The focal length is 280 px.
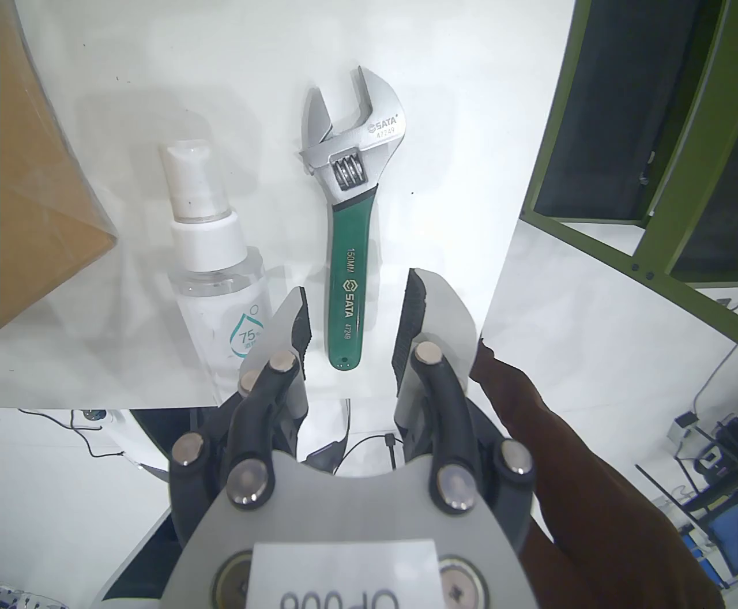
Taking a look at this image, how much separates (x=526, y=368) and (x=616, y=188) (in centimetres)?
74.8

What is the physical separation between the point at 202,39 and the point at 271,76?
32mm

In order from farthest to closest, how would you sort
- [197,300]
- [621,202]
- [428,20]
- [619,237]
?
[619,237] > [621,202] > [197,300] > [428,20]

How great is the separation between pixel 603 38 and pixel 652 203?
44.3 cm

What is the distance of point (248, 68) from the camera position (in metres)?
0.120

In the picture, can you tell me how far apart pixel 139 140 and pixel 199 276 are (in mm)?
73

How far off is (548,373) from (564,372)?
0.081 meters

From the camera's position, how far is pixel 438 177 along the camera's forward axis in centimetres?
14.7

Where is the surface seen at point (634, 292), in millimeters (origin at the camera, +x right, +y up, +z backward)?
(1076, 0, -988)

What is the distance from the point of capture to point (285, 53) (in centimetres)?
11.7

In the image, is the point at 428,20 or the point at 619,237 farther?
the point at 619,237

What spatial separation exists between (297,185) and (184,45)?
7.6 cm

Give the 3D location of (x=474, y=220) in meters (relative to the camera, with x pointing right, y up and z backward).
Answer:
(0.068, 0.042, -0.159)

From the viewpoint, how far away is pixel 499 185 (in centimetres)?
15.0

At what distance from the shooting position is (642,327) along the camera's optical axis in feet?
3.574

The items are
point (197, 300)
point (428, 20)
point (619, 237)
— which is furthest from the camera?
point (619, 237)

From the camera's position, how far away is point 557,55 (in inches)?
4.74

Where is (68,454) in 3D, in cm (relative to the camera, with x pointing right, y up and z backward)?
(-130.5, -73.2, -113.7)

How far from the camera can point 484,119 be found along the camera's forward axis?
13.4 centimetres

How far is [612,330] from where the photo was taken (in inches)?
42.20

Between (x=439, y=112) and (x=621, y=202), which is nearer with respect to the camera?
(x=439, y=112)

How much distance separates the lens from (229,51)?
0.379 ft

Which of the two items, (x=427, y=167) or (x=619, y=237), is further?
(x=619, y=237)
